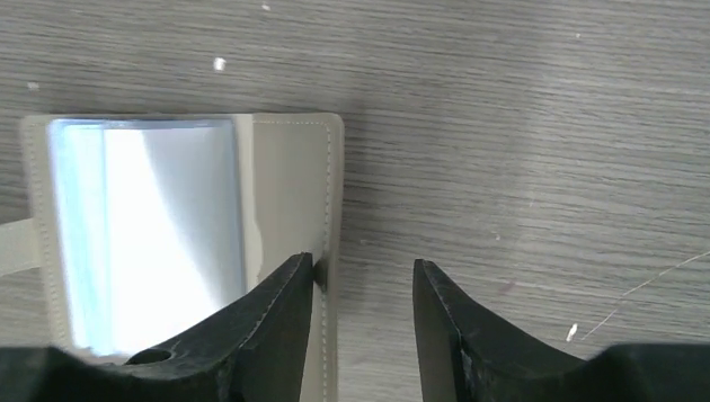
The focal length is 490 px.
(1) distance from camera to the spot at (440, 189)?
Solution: I'd say 20.0 cm.
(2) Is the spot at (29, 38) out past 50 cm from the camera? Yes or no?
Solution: No.
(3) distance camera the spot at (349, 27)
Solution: Maybe 19.3 cm.
